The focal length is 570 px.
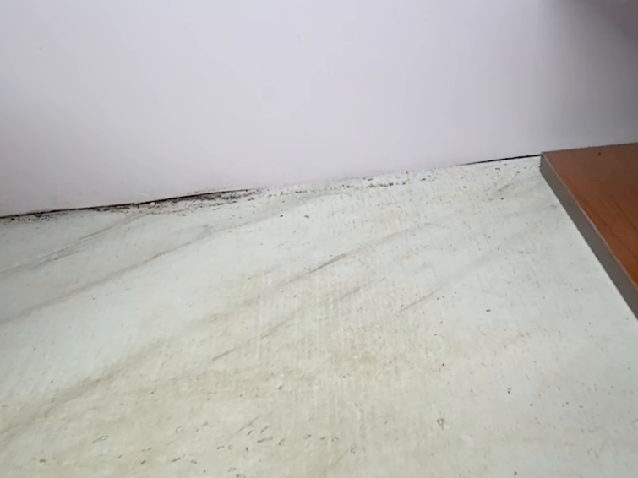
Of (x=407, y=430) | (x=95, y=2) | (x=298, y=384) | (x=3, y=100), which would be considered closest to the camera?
(x=407, y=430)

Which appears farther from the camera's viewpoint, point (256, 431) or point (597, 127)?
point (597, 127)

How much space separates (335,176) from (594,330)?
24.8 cm

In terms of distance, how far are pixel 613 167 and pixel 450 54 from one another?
5.80 inches

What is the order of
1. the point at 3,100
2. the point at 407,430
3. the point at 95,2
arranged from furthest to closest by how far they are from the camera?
1. the point at 3,100
2. the point at 95,2
3. the point at 407,430

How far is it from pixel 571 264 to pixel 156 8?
0.316 m

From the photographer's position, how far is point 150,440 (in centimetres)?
28.5

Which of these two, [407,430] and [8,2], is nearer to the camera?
[407,430]

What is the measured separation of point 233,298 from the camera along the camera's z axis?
1.198 ft

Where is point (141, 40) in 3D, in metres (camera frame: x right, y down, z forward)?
(-0.113, -0.123, 0.428)

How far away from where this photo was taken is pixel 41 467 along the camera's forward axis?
28.3cm

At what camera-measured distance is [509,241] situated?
1.212 feet

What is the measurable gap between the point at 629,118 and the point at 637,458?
317 mm

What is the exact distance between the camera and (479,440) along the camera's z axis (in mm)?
246

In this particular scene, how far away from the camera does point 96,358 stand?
340 mm

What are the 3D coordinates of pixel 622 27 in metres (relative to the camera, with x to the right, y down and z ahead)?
(0.236, -0.154, 0.411)

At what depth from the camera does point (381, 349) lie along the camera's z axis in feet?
1.006

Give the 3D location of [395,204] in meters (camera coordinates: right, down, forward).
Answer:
(0.061, -0.024, 0.433)

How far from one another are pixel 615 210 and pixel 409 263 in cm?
14.4

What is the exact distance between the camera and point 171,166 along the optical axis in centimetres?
47.1

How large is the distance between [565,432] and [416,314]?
0.359 feet

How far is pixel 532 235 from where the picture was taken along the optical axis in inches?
14.66

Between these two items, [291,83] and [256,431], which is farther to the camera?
[291,83]
